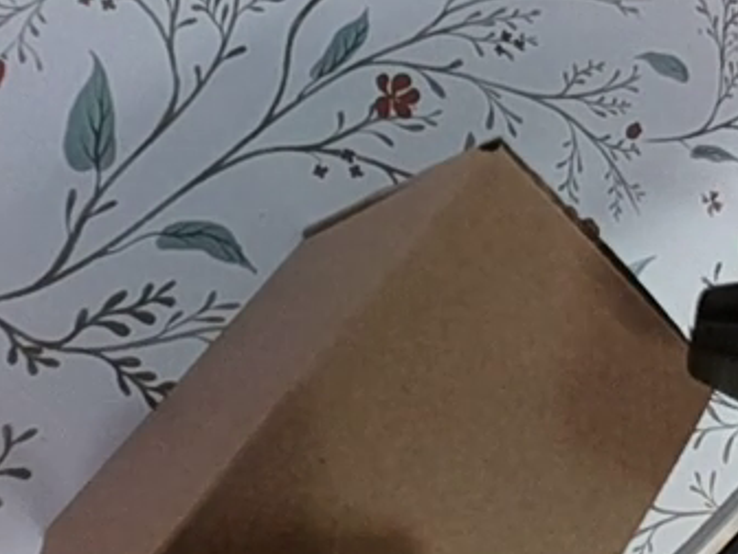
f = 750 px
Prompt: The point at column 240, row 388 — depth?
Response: About 12.1 cm.

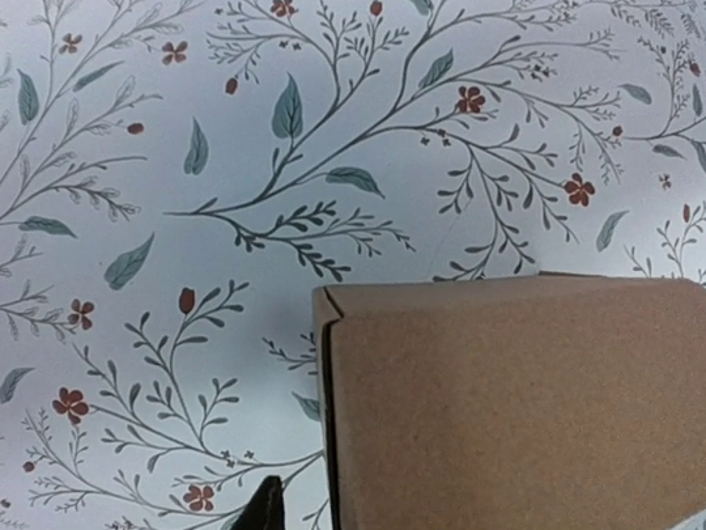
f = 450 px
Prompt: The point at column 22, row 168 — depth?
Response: About 17.8 cm.

